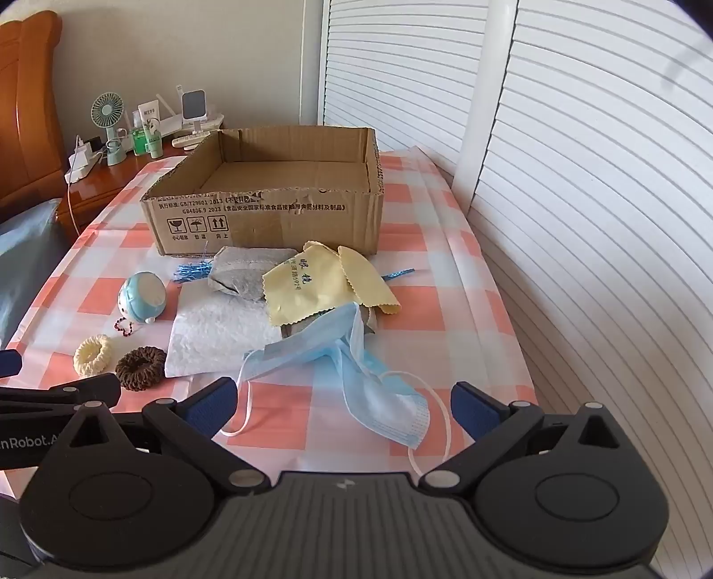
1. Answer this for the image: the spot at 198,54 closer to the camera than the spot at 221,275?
Nope.
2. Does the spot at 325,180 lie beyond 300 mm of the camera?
Yep.
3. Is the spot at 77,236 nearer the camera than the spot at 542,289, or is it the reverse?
The nearer one is the spot at 542,289.
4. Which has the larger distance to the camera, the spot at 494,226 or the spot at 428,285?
It would be the spot at 494,226.
